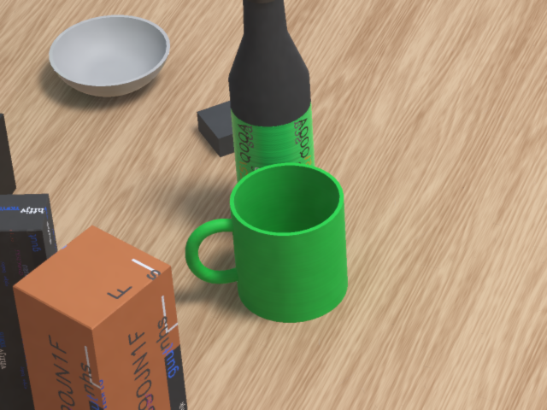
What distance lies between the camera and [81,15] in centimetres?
190.3

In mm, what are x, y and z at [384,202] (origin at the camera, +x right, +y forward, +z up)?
(86, 1681, 2)

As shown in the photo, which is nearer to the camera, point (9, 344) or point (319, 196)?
point (9, 344)

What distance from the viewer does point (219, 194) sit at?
1.701 m

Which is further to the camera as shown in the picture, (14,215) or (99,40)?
(99,40)

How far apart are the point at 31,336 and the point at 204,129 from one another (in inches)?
16.65

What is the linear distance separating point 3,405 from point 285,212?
0.861 feet

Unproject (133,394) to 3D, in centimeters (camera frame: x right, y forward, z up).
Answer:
(-8.9, 137.4, -12.1)

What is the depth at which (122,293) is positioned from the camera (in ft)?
4.373

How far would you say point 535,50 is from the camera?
1.824m

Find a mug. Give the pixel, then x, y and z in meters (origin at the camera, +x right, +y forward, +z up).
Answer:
(282, 260), at (0.006, 1.543, -0.040)

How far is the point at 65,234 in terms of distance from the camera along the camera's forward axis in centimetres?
167.3

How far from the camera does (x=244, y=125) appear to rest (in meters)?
1.583

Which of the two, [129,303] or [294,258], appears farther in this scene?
[294,258]

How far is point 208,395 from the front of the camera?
5.012ft

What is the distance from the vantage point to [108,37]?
1.849m

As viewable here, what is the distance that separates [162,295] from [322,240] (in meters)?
0.214

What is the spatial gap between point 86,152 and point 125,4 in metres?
0.211
